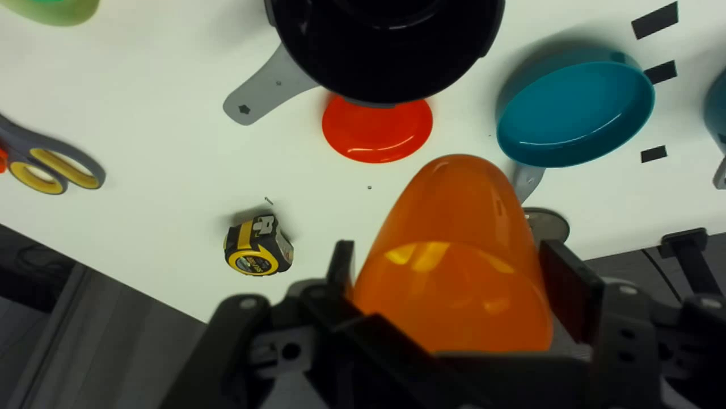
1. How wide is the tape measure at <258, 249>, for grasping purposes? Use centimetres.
~7.5cm
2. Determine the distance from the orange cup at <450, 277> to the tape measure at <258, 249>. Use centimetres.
~32.3cm
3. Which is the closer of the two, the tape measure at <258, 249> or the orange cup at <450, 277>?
the orange cup
